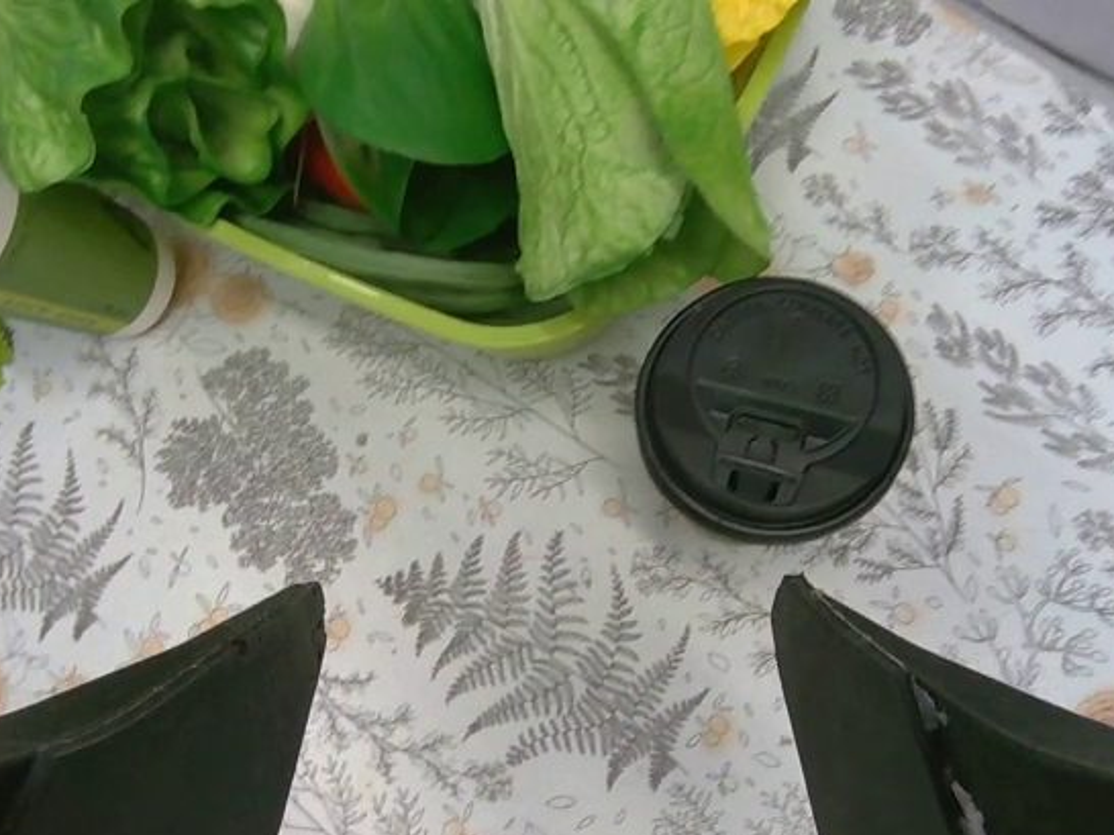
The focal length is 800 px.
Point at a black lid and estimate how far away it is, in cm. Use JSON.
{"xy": [774, 388], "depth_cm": 25.5}
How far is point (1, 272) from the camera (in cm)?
32.2
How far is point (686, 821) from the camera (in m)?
0.34
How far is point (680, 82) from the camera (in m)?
0.25
